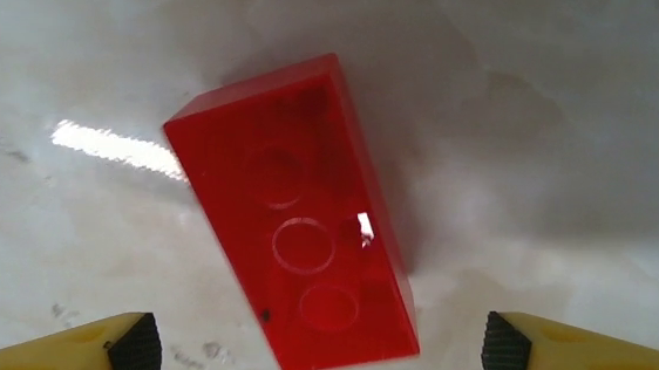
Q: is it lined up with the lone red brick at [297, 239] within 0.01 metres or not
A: no
